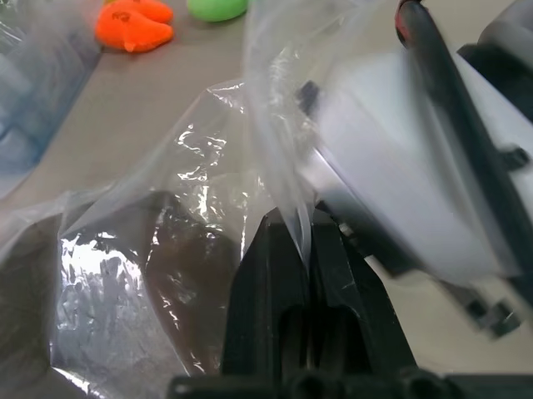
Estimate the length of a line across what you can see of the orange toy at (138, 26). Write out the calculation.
Physical size ≈ 9.1 cm
Endpoints: (97, 26), (169, 26)
Apparent size = 169 − 97 = 72 px
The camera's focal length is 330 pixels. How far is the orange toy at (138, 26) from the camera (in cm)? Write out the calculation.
Distance = focal length × physical size / apparent size = 330 × 9.1 / 72 = 41.7 cm
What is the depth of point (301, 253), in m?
0.068
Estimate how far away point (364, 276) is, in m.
0.064
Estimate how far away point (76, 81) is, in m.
0.364
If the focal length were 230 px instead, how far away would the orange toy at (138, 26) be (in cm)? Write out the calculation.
Distance = focal length × physical size / apparent size = 230 × 9.1 / 72 = 29.1 cm
